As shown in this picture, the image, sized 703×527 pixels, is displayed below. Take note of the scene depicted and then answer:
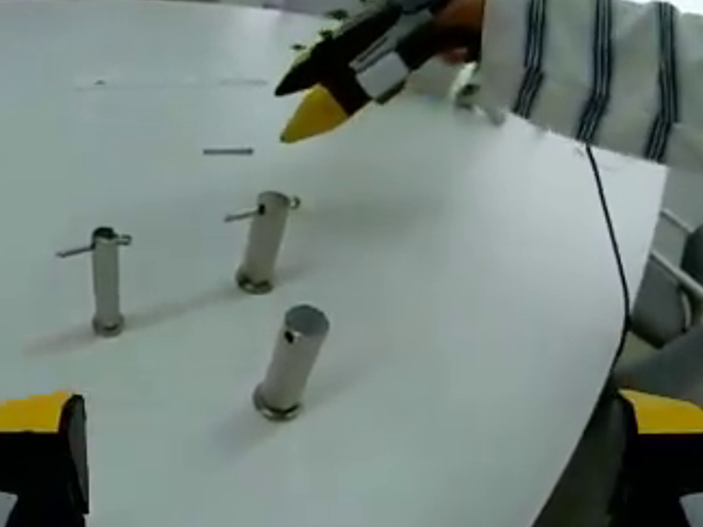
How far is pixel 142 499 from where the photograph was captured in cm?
16.4

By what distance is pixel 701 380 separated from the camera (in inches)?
9.94

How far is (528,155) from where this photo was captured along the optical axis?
76.6 cm

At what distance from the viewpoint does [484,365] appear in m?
0.30

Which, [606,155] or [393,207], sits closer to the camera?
[393,207]

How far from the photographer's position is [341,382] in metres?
0.26

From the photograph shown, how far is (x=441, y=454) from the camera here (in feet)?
0.77

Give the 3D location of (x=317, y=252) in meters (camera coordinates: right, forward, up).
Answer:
(-0.025, 0.345, 0.008)

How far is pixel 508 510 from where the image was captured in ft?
0.70

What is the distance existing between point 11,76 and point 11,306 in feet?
1.23

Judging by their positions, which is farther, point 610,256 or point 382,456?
point 610,256

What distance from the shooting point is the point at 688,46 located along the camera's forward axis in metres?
0.22

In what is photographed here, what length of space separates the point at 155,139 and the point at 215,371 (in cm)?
26.5

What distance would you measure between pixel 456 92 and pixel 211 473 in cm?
91.6

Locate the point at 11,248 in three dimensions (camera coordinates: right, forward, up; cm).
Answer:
(-21.5, 23.4, 0.2)

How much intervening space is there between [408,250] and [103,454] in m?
0.29

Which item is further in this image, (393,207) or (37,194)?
(393,207)
